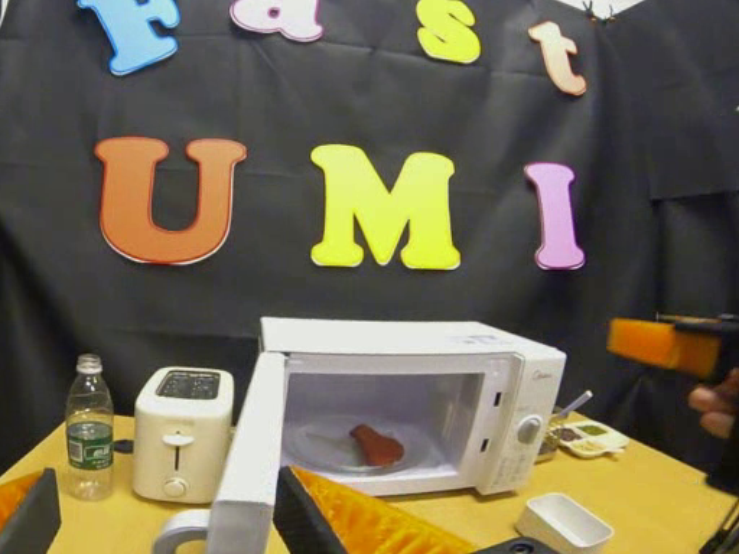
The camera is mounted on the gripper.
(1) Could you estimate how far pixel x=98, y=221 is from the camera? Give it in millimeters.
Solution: 756 millimeters
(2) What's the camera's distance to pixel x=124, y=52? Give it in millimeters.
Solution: 779 millimeters
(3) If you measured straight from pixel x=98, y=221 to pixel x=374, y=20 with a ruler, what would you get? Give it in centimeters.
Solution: 84.1 centimeters
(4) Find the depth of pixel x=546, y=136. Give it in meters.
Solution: 1.087 meters
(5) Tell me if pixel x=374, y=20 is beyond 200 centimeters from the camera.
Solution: No
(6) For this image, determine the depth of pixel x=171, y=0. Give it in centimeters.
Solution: 80.8 centimeters
